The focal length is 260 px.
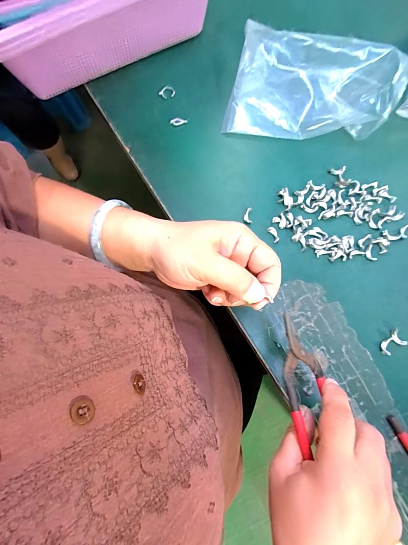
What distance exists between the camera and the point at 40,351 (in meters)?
0.132

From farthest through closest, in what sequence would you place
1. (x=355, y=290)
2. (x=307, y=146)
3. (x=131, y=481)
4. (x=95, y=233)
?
(x=307, y=146) → (x=355, y=290) → (x=95, y=233) → (x=131, y=481)

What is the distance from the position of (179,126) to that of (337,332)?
0.313 metres

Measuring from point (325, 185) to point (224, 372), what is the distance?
261mm

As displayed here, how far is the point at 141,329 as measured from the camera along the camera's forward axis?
0.180 meters

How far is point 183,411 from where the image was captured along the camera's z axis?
0.593 ft

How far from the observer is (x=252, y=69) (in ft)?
1.112

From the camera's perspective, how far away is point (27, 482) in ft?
0.358

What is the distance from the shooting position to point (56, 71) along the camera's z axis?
31.5 cm

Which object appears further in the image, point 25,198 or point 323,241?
point 323,241

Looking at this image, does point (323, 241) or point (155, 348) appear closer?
point (155, 348)

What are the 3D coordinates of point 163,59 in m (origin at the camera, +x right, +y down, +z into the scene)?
(-0.058, -0.295, 0.381)

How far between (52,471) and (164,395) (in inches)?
3.03

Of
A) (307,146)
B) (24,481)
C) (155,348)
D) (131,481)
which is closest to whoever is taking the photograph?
(24,481)

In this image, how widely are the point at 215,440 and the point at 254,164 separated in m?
0.297

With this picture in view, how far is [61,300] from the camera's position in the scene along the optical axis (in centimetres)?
15.2

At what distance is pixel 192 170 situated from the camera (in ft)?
1.062

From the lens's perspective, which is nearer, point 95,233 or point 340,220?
point 95,233

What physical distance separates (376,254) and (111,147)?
4.040ft

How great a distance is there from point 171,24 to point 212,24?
95 millimetres

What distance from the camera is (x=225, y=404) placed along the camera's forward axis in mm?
290

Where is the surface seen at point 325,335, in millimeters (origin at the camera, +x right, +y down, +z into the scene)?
(126, 67, 265)

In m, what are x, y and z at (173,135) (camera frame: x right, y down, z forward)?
(-0.040, -0.171, 0.338)
